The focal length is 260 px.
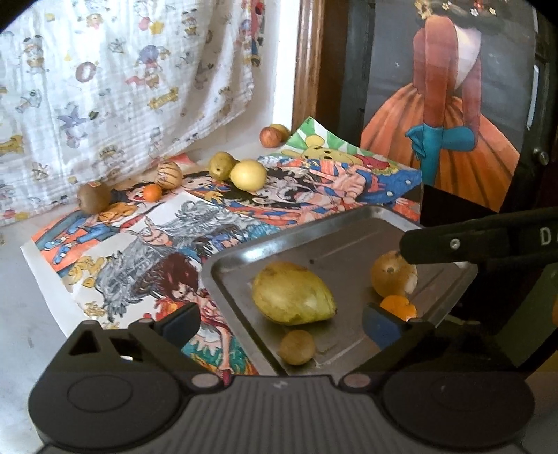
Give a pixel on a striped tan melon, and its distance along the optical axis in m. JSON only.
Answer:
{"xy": [169, 175], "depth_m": 0.416}

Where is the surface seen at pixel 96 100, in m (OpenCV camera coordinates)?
(-0.293, -0.225, 0.286)

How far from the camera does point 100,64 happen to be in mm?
257

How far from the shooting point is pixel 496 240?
0.266 ft

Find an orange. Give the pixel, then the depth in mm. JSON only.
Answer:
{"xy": [399, 306], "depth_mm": 204}

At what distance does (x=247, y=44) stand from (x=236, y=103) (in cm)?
16.6

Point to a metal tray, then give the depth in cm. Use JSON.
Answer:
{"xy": [314, 234], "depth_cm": 33.7}

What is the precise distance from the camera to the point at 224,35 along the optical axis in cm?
44.8

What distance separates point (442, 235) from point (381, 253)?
214 mm

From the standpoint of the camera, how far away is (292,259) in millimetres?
300

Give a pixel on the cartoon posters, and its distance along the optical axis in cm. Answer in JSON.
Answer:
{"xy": [216, 224], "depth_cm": 35.2}

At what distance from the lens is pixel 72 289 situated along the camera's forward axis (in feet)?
0.69

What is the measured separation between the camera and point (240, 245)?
295 millimetres

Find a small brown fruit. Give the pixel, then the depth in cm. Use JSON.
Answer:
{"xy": [296, 346], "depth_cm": 18.4}

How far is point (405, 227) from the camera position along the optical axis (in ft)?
1.18

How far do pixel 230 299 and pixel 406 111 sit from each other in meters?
0.85

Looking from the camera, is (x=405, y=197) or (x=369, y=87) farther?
(x=369, y=87)

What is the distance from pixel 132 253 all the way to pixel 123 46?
1.125ft

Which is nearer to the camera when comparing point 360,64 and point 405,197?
point 405,197

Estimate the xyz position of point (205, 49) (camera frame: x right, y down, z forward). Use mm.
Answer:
(-167, -422, 434)

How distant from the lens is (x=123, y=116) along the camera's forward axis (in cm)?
34.4

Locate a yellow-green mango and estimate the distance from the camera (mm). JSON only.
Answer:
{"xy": [291, 293], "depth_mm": 196}

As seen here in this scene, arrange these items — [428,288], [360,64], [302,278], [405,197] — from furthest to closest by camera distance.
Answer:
1. [360,64]
2. [405,197]
3. [428,288]
4. [302,278]
